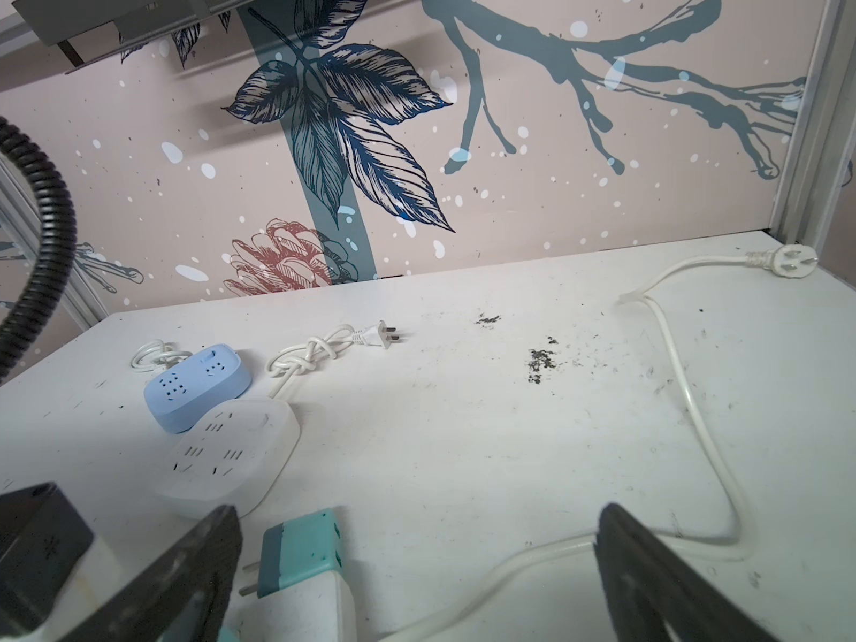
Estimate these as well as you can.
Reading the picture upward from its lower edge, which comes last, the teal plug or the blue socket block at (211, 377)?
=> the blue socket block
If a grayscale depth render shows close things white and distant things black, which would be whiter, the teal plug or the blue socket block at (211, 377)?
=> the teal plug
Reading the picture as a north-up map, is the teal plug further north than the blue socket block at (211, 377)?
=> no
If the gripper's shell got scuffed by the white socket block at (225, 462), which side, right or left in the camera's view, would the scuff most likely be on?
=> left
If an editor dragged the two together until they overlapped, respecting occlusion by depth, which of the teal plug or the blue socket block at (211, 377) would get covered?
=> the blue socket block
